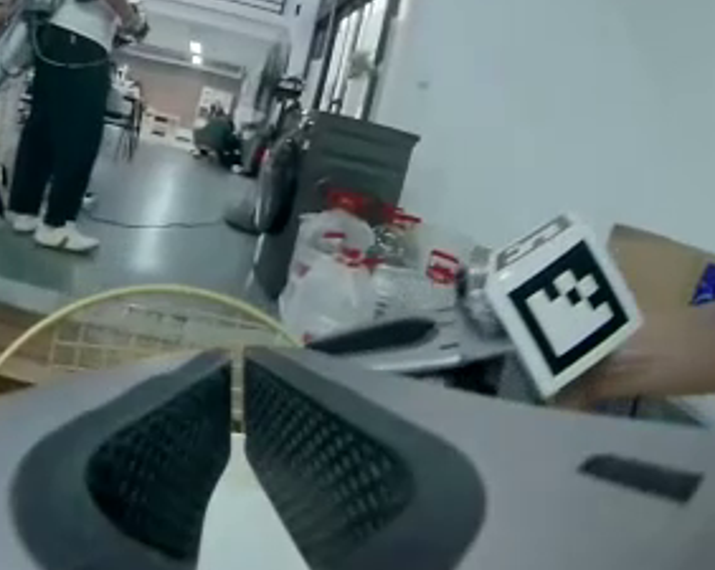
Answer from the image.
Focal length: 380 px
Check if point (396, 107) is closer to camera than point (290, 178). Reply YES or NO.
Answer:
NO
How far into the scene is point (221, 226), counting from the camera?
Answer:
2.5 m
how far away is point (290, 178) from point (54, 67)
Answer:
1.1 m
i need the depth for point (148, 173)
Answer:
3.2 m
